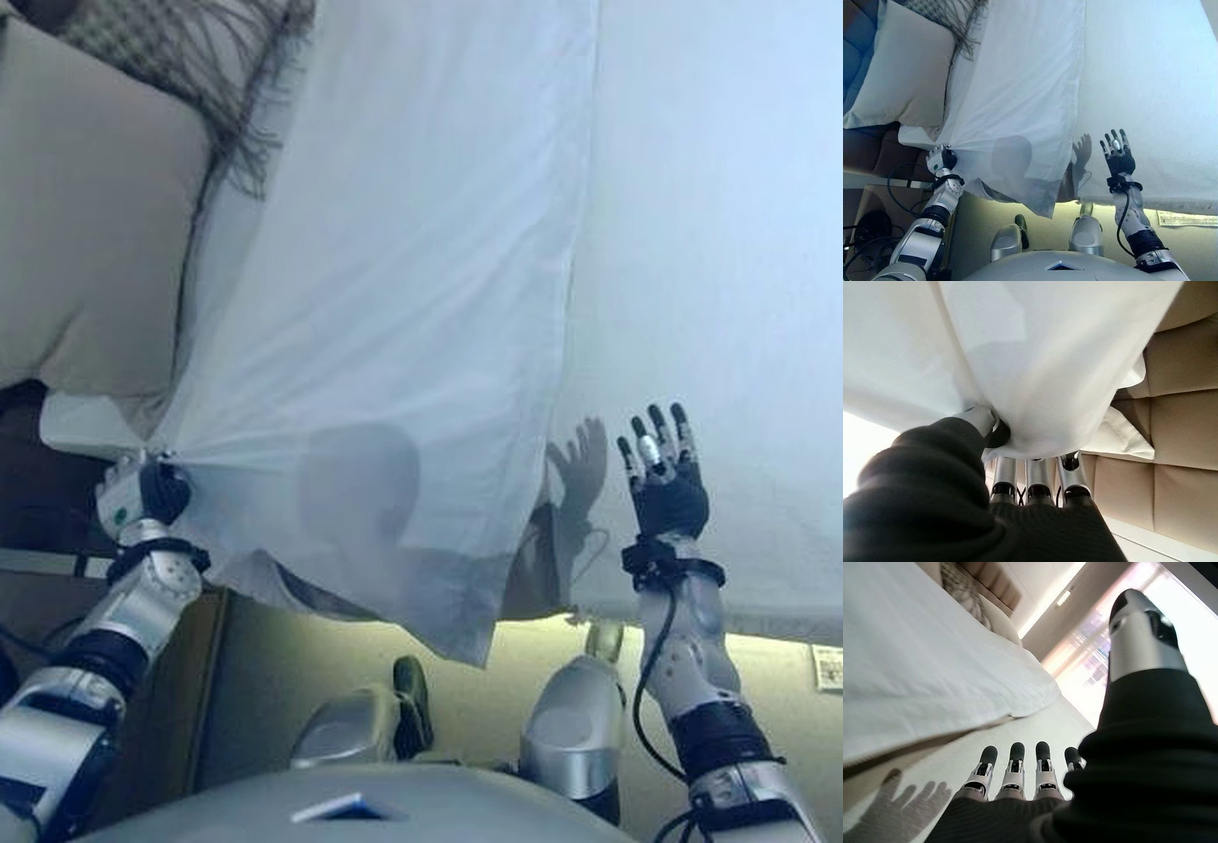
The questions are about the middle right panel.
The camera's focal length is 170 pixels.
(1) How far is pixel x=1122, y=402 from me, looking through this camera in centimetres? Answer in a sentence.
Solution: The camera depth at pixel x=1122, y=402 is 52.1 centimeters.
